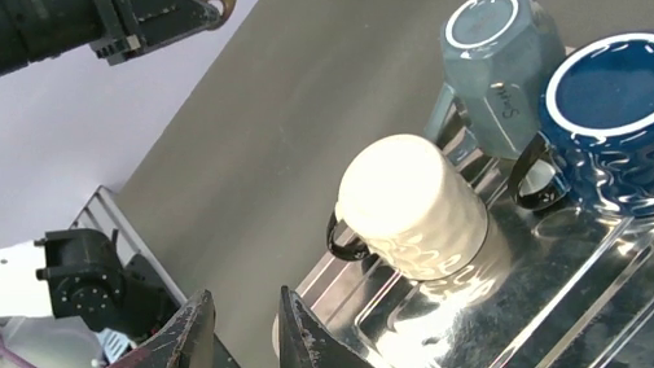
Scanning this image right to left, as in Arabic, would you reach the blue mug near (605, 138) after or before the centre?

before

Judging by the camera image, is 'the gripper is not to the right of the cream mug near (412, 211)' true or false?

true

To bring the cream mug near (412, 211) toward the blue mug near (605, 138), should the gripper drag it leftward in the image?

no

